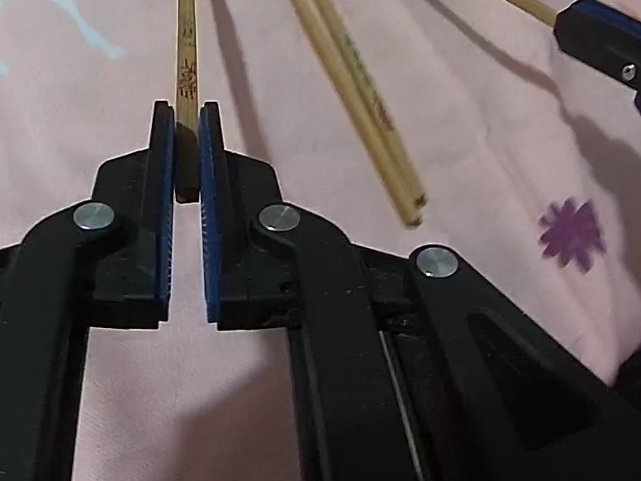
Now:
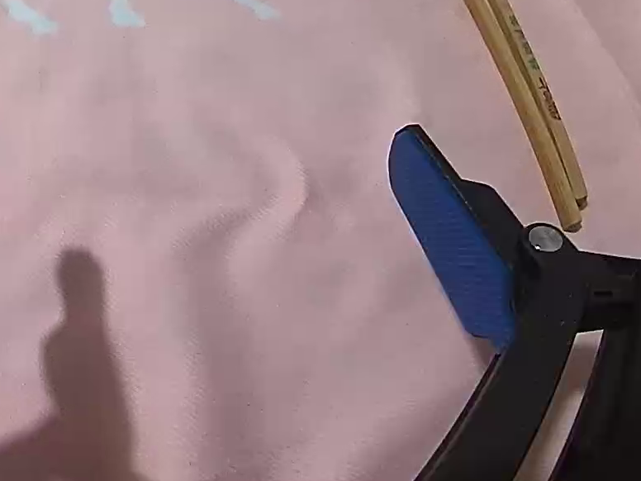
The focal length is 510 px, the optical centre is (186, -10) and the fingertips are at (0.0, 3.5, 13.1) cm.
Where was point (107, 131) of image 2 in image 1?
out of view
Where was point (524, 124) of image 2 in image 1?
[360, 134]
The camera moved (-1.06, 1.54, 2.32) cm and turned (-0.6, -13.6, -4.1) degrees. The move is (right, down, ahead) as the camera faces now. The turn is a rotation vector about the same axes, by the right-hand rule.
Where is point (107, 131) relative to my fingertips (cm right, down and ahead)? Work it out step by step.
In image 1: out of view, so can't triangulate
Estimated depth ≈ 15.8 cm
Right of the camera = (x − centre x) × depth / focal length = (107 − 186) × 15.8 / 510 = -2.4 cm
Down from the camera = (y − centre y) × depth / focal length = (131 − (-10)) × 15.8 / 510 = 4.4 cm
From the fingertips = (right, down, depth) − fingertips = (-2.4, 4.4, 15.8) − (0.0, 3.5, 13.1) = (-2.4, 0.9, 2.7) cm
Would closing now pinch that exact spot? no
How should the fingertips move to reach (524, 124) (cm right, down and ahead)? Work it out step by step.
In image 1: (360, 134)
Lens distortion: too large to triangulate
Estimated depth ≈ 14.5 cm
Right of the camera ≈ 11.8 cm
Down from the camera ≈ 4.7 cm
From the fingertips = (right, down, depth) − fingertips = (11.8, 4.7, 14.5) − (0.0, 3.5, 13.1) = (11.8, 1.2, 1.4) cm
Would closing now pinch that exact spot? no
